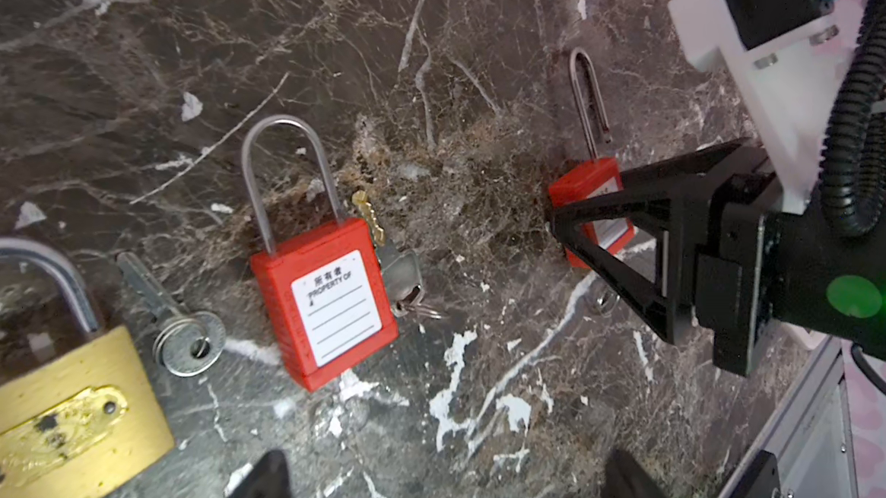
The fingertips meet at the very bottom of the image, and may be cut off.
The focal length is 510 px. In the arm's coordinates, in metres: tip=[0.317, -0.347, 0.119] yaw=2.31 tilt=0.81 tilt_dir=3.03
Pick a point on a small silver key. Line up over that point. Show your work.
Small silver key: pixel (176, 315)
Going straight down, the gripper lands at: (244, 352)
Gap right in the picture ≈ -0.023 m
Gap up in the picture ≈ 0.015 m
Picture right, in the arm's axes = (cos(yaw), sin(yaw)) = (cos(2.31), sin(2.31)) = (-0.674, 0.739)
Picture up, in the arm's axes = (-sin(yaw), cos(yaw)) = (-0.739, -0.674)
Move = gap right × picture right + gap up × picture up = -0.023 × (-0.674, 0.739) + 0.015 × (-0.739, -0.674) = (0.004, -0.027) m
Goal = tip + move = (0.317, -0.347) + (0.004, -0.027) = (0.321, -0.374) m
Length of the move = √(0.004² + (-0.027)²) = 0.027 m
Already lined up (within 0.02 m)? 0.027 ≥ 0.02, so no
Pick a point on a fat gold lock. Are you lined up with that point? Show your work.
Fat gold lock: pixel (36, 428)
Going straight down, the gripper lands at: (244, 352)
Gap right in the picture ≈ -0.058 m
Gap up in the picture ≈ -0.006 m
Picture right, in the arm's axes = (cos(yaw), sin(yaw)) = (cos(2.31), sin(2.31)) = (-0.674, 0.739)
Picture up, in the arm's axes = (-sin(yaw), cos(yaw)) = (-0.739, -0.674)
Move = gap right × picture right + gap up × picture up = -0.058 × (-0.674, 0.739) + (-0.006) × (-0.739, -0.674) = (0.044, -0.039) m
Goal = tip + move = (0.317, -0.347) + (0.044, -0.039) = (0.361, -0.386) m
Length of the move = √(0.044² + (-0.039)²) = 0.059 m
Lined up (within 0.02 m)? 0.059 ≥ 0.02, so no
